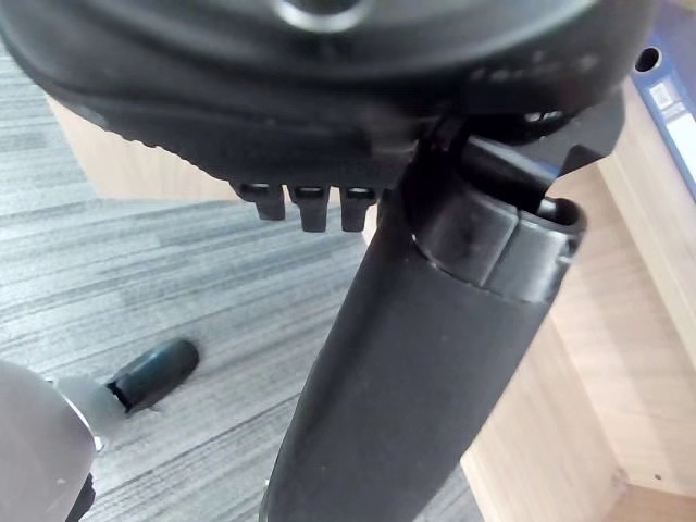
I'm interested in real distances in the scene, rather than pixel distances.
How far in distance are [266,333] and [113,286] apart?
0.839 feet

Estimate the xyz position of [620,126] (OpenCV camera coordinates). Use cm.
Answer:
(5.3, -3.1, 6.7)

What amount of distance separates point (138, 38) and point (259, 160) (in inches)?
1.25

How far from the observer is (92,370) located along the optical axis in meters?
0.50

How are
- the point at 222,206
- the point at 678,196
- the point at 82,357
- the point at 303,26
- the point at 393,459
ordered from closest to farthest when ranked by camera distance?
the point at 303,26 → the point at 393,459 → the point at 678,196 → the point at 82,357 → the point at 222,206

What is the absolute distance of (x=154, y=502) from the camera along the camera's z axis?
0.48 m

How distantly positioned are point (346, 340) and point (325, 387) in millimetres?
11

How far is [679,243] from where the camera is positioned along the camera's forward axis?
0.33m

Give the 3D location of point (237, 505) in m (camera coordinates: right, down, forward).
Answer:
(-0.197, 0.360, 0.521)

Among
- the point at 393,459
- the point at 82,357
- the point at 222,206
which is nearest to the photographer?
the point at 393,459

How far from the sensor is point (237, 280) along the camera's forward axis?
61.2 cm

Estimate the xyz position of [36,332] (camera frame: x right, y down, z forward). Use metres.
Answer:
(-0.484, 0.080, 0.482)

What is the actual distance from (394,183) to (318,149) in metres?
0.03

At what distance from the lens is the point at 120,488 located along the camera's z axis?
47.2 cm

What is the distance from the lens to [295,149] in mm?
62

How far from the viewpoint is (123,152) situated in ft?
1.39

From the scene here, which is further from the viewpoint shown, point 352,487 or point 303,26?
point 352,487

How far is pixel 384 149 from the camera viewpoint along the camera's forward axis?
62mm

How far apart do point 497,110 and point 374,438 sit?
5.8 centimetres

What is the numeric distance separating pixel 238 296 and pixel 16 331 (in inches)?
12.26

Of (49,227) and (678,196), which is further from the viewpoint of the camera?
(49,227)

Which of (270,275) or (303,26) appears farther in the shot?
(270,275)

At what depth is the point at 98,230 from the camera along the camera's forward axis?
0.55 meters
